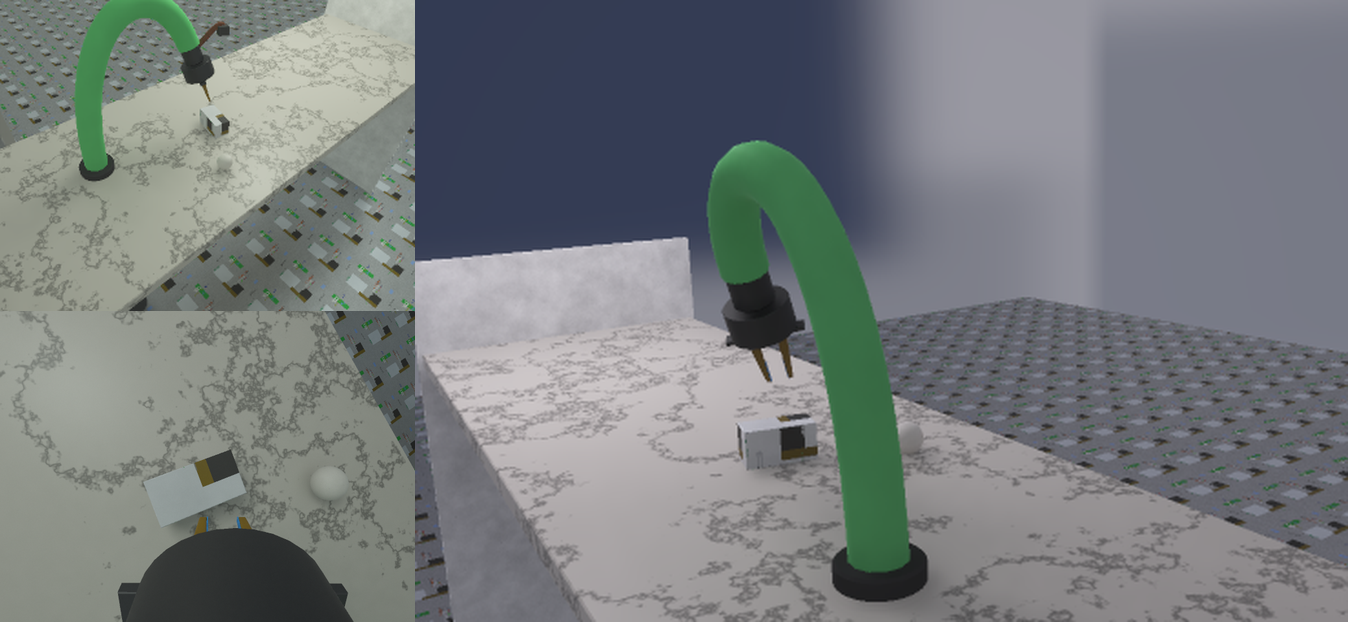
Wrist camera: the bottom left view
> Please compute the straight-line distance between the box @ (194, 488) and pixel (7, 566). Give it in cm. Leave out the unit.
21.8
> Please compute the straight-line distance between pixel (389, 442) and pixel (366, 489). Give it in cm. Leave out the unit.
7.8
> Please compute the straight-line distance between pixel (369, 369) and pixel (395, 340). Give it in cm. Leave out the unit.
27.0
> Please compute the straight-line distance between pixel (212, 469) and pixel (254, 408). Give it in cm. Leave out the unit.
11.3
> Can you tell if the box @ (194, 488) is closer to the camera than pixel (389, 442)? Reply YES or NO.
YES.
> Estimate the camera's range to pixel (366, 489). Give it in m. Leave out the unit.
0.321
